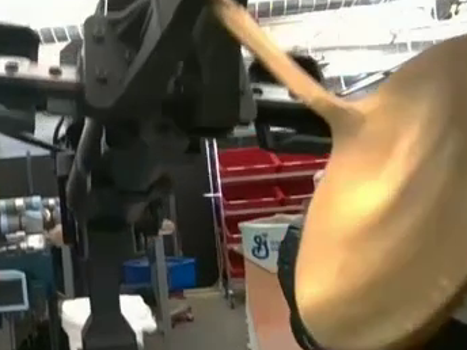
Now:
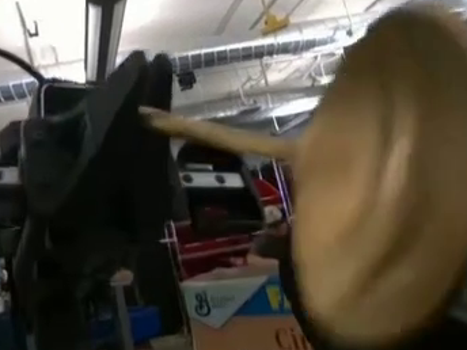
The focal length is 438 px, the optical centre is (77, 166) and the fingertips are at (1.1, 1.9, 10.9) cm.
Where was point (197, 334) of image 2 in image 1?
[252, 277]
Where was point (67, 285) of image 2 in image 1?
[120, 202]
